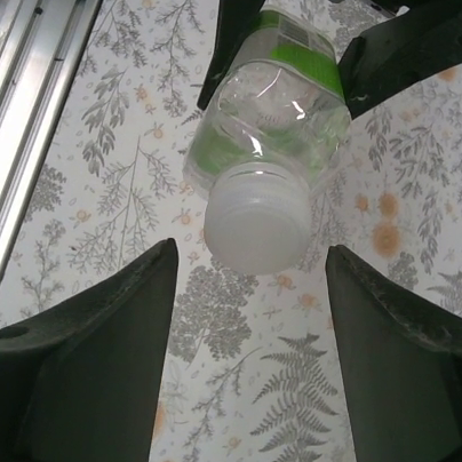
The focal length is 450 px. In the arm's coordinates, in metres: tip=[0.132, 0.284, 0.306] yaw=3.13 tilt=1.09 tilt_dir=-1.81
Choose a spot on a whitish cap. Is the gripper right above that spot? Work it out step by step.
Whitish cap: at (252, 226)
Spot straight below the gripper: (248, 254)
Error right in the picture ≈ -0.001 m
Error up in the picture ≈ 0.009 m
Picture right, in the arm's axes = (cos(yaw), sin(yaw)) = (cos(3.13), sin(3.13)) = (-1.000, 0.012)
Picture up, in the arm's axes = (-sin(yaw), cos(yaw)) = (-0.012, -1.000)
Move = error right × picture right + error up × picture up = -0.001 × (-1.000, 0.012) + 0.009 × (-0.012, -1.000) = (0.001, -0.009) m
Goal = tip + move = (0.132, 0.284) + (0.001, -0.009) = (0.133, 0.275) m
Distance to move = √(0.001² + (-0.009)²) = 0.009 m
Lined up (within 0.02 m)? 0.009 < 0.02, so yes
